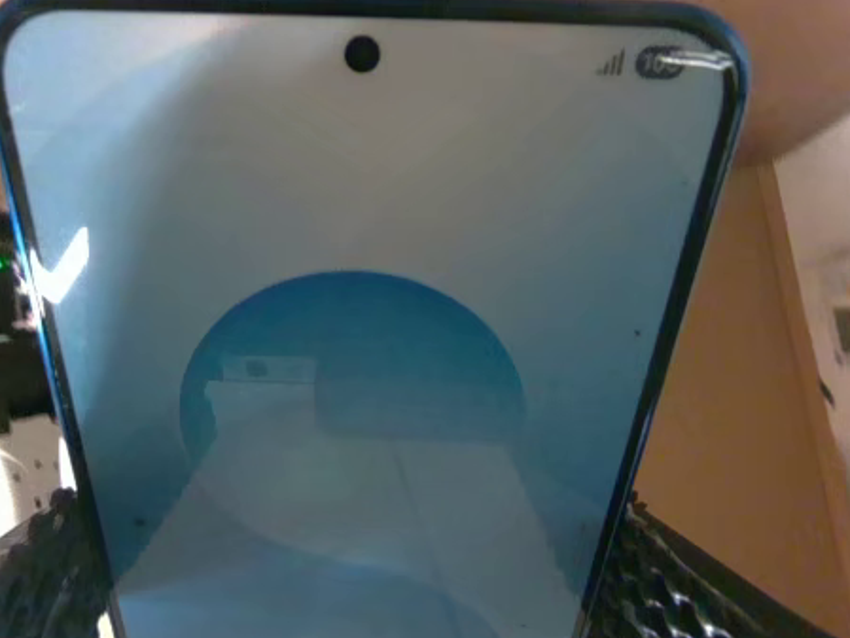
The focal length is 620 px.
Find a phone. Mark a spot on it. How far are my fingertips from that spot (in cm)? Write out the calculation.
Where the fingertips would meet: at (356, 529), depth: about 9.5 cm
Phone: at (364, 194), depth: about 6.6 cm
Forward = object depth - fingertip depth = 6.6 - 9.5 = -2.9 cm
Right of the fingertips: about 0.1 cm
Down from the fingertips: about -4.6 cm
Total distance = sqrt(forward^2 + right^2 + down^2) = sqrt((-2.9)^2 + 0.1^2 + (-4.6)^2) = 5.4 cm
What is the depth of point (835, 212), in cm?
69.5
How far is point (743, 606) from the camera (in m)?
0.062
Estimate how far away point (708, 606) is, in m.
0.065
